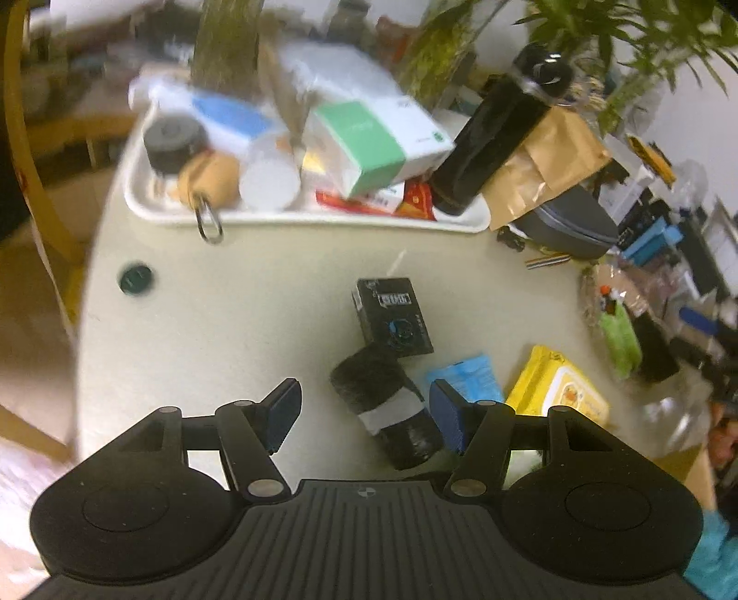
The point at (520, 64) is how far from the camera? About 9.7 inches
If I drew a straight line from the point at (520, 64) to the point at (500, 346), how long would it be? About 11.7 inches
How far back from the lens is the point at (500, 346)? About 13.7 inches
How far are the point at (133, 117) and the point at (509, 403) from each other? About 27.7 inches
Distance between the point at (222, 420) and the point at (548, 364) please About 12.0 inches
